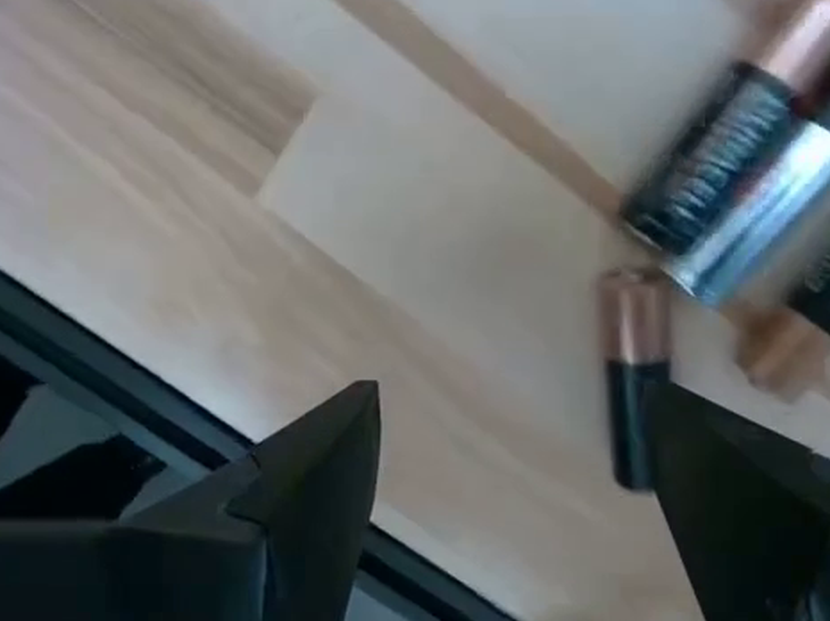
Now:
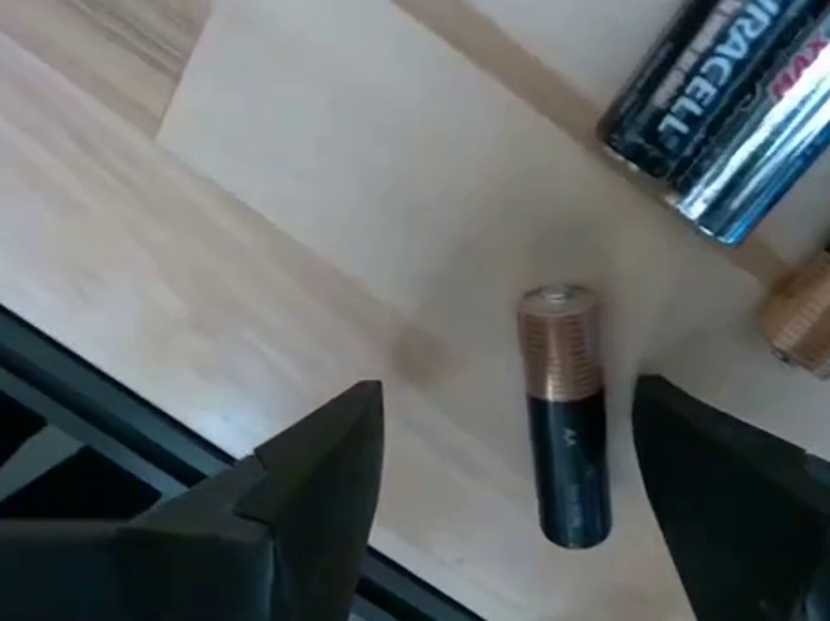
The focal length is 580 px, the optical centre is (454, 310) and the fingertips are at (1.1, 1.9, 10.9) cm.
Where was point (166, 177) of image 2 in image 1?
[260, 230]
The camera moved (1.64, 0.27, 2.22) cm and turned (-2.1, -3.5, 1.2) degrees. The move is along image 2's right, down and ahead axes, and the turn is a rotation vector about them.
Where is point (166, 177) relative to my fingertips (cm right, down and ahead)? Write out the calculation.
In image 1: (260, 230)
Lens distortion: small
Without the rotation = (260, 230) rotated by (2.1, 3.5, -1.2) degrees = (296, 214)
Disparity in x = 296 - 166 = 130 px
Pixels from centre = 296 - 454 = -158 px
Depth = (focal length * move right - pixels from centre * move ahead) / disparity = (580 * 1.64 - (-158) * 2.22) / 130 = (951.2 - (-350.76)) / 130 = 1301.96 / 130 = 10.0 cm
Right of the camera = (x - centre x) * depth / focal length = (166 - 454) * 10.0 / 580 = -5.0 cm
Down from the camera = (y - centre y) * depth / focal length = (177 - 310) * 10.0 / 580 = -2.3 cm
From the fingertips = (right, down, depth) - fingertips = (-5.0, -2.3, 10.0) - (1.1, 1.9, 10.9) = (-6.1, -4.2, -0.9) cm
Would the fingertips close on that exact spot? no
